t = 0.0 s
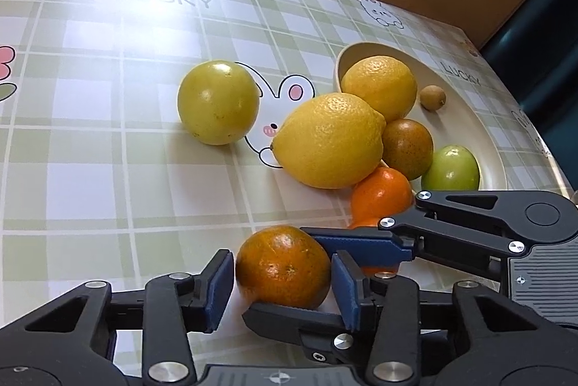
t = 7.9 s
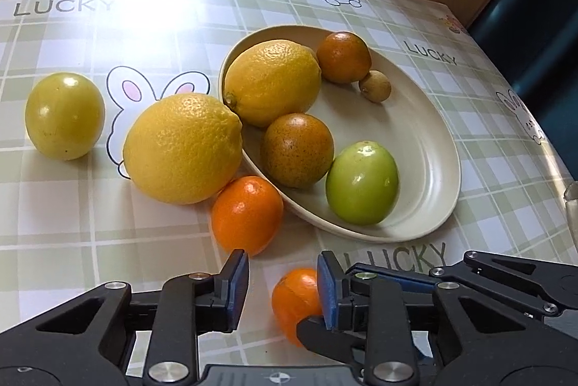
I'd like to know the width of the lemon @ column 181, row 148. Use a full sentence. The lemon @ column 181, row 148 is approximately 6.0 centimeters in width.
